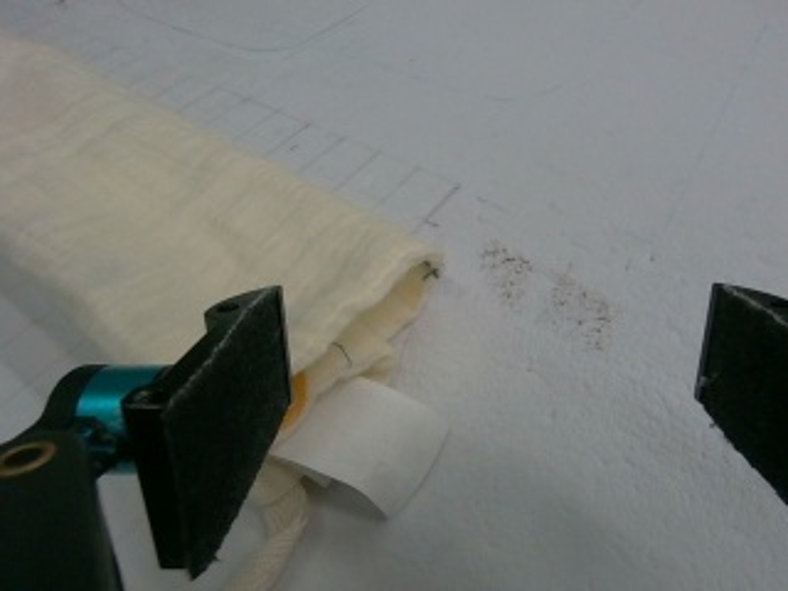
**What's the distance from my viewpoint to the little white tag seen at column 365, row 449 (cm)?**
approximately 13.8 cm

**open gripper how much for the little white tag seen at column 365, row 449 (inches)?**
approximately 1.4 in

